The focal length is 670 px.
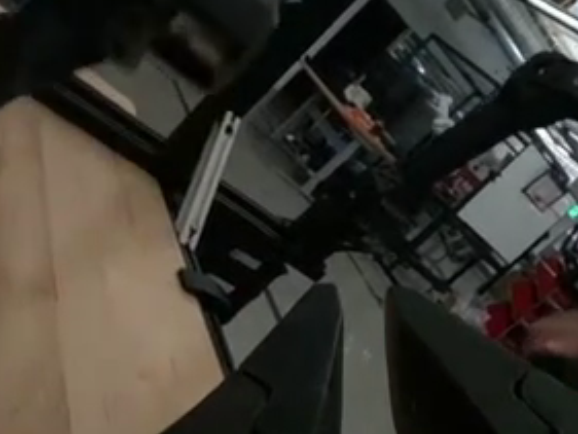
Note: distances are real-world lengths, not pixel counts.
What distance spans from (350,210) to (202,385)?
388 millimetres

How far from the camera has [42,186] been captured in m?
0.53

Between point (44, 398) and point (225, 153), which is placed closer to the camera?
point (44, 398)

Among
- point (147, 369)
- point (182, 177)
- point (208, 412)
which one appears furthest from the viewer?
point (182, 177)

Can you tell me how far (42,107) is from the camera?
0.65 metres

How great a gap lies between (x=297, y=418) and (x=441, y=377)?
0.02 m

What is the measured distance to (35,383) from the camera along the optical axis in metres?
0.36

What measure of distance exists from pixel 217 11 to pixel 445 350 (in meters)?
0.15

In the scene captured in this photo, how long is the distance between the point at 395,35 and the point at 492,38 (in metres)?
0.75

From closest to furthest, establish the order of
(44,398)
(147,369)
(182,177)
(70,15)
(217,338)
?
(70,15)
(44,398)
(147,369)
(217,338)
(182,177)

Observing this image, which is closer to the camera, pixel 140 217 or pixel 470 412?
pixel 470 412

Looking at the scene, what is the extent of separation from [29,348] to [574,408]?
0.36 metres

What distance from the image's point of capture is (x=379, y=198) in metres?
0.79

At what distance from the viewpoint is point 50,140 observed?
0.61 m

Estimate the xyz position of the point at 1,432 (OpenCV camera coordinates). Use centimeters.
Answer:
(-13.4, 10.1, 31.4)

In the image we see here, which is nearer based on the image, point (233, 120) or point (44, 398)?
point (44, 398)

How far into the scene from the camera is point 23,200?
49.6 cm

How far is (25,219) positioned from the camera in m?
0.48

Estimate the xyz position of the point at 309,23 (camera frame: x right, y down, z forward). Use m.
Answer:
(0.022, -0.199, 0.683)

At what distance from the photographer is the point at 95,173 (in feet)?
2.09

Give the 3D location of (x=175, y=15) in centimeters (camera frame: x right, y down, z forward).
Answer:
(-3.4, -6.2, 20.3)

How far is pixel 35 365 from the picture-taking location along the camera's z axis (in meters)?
0.37

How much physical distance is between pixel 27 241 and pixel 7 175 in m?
0.07
